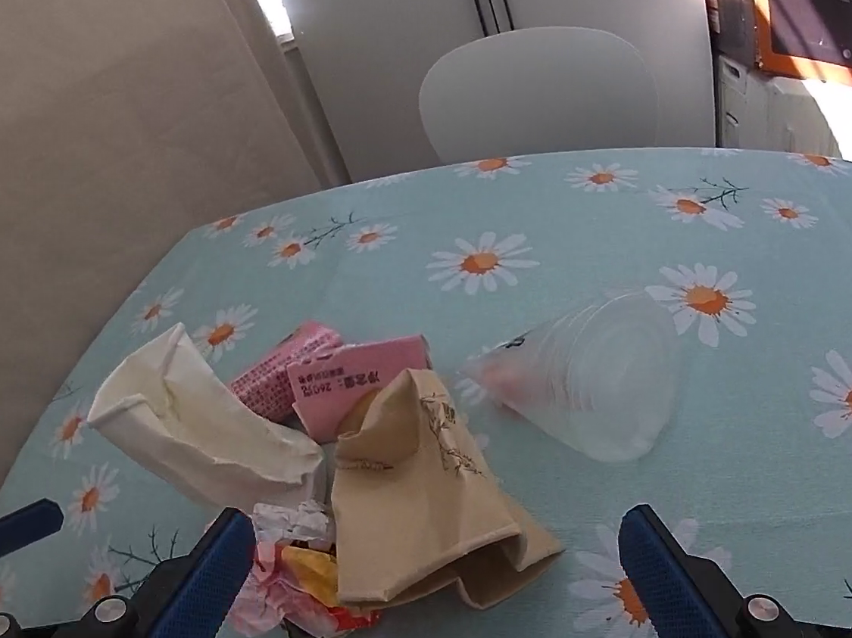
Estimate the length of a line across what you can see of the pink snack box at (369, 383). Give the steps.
Physical size ~ 6.3 cm
Edge pixels: (293, 407), (430, 364)
Apparent size = sqrt((430 - 293)**2 + (407 - 364)**2) = 144 px
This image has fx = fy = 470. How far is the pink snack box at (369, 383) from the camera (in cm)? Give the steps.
Distance from the camera = focal length * physical size / apparent size = 470 * 6.3 / 144 = 20.6 cm
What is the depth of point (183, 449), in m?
0.15
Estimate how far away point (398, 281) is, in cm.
28.2
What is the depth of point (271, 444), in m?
0.17
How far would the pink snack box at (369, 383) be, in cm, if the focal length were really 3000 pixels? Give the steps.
Distance from the camera = focal length * physical size / apparent size = 3000 * 6.3 / 144 = 131.2 cm
